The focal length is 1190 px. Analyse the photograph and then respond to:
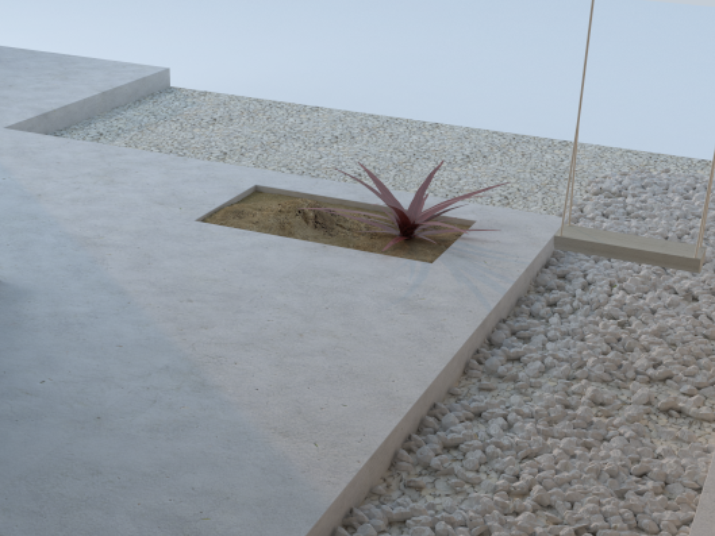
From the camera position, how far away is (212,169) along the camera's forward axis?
18.1 ft

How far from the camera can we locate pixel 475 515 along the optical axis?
9.96ft

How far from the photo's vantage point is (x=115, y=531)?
9.11 ft

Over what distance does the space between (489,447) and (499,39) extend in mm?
9867

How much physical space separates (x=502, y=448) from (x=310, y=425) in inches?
22.3

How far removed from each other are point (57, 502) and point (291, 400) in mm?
799

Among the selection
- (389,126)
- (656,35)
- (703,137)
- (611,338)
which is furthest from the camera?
(656,35)

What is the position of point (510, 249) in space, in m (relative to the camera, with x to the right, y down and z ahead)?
(0.59, -0.07, 4.68)

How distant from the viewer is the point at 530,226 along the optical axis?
494 cm

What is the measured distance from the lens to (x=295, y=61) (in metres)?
11.4

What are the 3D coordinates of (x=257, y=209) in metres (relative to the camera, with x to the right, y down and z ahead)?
(-0.41, -0.24, 4.98)

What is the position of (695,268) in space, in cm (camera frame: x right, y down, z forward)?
(104, 0, 372)

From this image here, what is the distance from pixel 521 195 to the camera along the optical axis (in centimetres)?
570

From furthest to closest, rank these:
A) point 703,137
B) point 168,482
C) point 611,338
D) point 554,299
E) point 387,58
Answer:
1. point 387,58
2. point 703,137
3. point 554,299
4. point 611,338
5. point 168,482

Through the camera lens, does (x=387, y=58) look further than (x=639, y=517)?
Yes

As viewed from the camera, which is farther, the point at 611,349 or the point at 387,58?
the point at 387,58

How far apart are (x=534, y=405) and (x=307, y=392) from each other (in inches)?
28.1

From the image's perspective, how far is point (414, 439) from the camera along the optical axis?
3399 millimetres

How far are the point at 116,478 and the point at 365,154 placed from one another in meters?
3.50

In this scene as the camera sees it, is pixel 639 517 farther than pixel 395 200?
No

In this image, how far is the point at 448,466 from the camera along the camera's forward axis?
3.33 metres

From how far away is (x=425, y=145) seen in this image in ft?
21.2

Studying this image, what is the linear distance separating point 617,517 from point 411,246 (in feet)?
6.23
